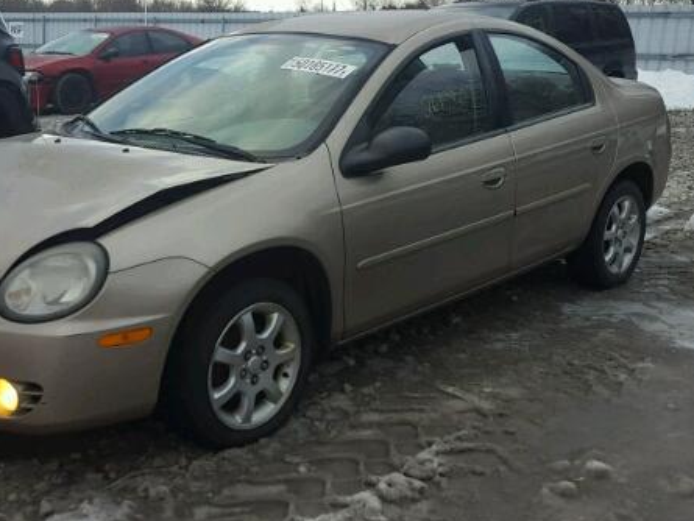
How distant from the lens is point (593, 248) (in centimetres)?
518

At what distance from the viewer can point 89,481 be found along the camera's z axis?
3102 mm

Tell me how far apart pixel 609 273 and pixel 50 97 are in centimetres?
1089

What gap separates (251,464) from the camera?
3.25 m

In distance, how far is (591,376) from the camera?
4.17m

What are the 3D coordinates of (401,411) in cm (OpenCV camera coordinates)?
(22, 60, 374)

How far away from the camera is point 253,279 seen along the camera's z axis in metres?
3.26

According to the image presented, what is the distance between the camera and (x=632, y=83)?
225 inches

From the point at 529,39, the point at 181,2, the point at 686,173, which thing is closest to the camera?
the point at 529,39

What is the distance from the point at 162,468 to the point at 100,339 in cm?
61

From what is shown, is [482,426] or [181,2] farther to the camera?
[181,2]

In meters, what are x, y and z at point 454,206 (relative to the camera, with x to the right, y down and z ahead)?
(0.46, -0.23, 4.04)

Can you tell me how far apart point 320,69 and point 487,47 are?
98 centimetres

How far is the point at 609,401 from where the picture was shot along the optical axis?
12.9ft

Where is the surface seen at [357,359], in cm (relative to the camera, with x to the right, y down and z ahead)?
(5, 45, 427)

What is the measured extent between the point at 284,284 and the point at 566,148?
201cm

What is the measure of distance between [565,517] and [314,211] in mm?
1343

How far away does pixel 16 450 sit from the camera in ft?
10.7

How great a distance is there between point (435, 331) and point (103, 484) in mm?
2055

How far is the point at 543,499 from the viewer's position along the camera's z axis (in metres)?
3.12

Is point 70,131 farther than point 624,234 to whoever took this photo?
No

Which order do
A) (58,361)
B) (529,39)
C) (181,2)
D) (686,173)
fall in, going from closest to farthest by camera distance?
(58,361) → (529,39) → (686,173) → (181,2)
